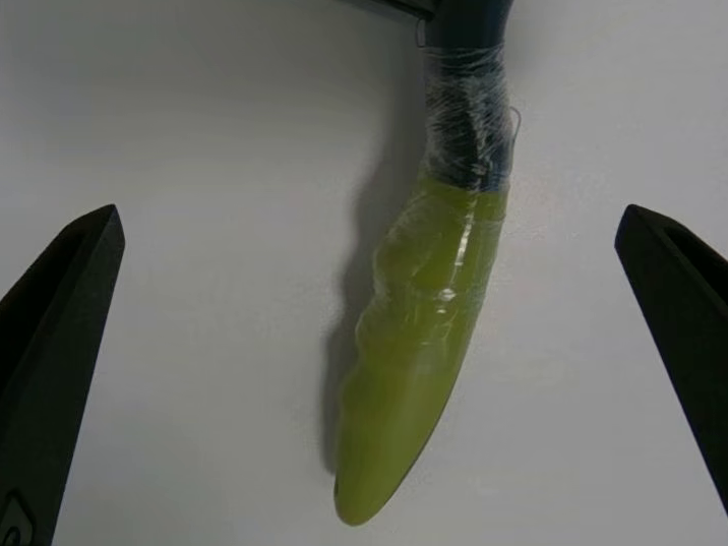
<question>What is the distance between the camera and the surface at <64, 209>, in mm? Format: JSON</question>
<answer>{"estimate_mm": 173}</answer>
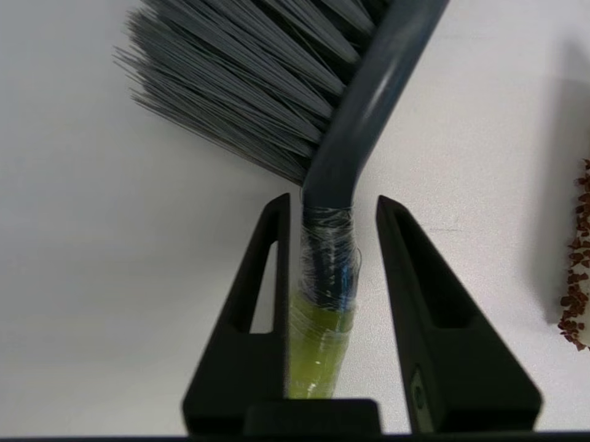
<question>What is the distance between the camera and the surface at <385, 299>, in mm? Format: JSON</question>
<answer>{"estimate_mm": 155}</answer>
